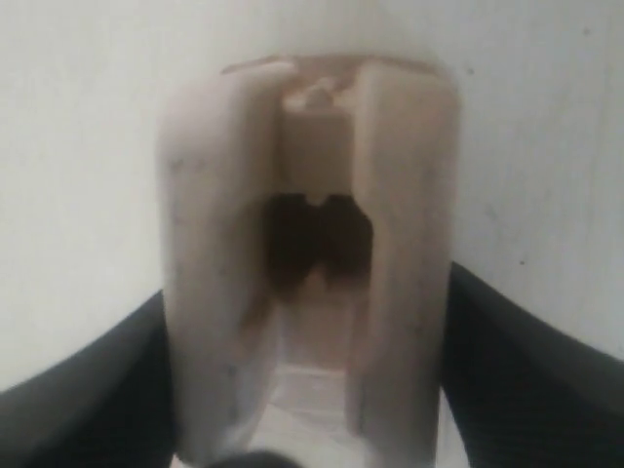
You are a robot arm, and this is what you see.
- Which is at less depth: point (618, 187) or point (136, 224)? Return JSON.
- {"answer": "point (618, 187)"}
- Tell me the distance from the camera to point (62, 72). Measure in millimetres. Return JSON.
- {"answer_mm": 155}
- What is the depth value of point (25, 209)? Measure in millimetres. Return JSON.
- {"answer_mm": 175}
- Tell me how far into the scene point (473, 134) sits, measured from the camera. Measure in millimetres. Return JSON.
- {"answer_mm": 120}
- Point (307, 446) is how far from the camera? Measure in millimetres. Return JSON.
- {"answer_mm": 158}
- Depth to point (612, 242), please. Measure in millimetres. Return JSON.
- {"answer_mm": 117}
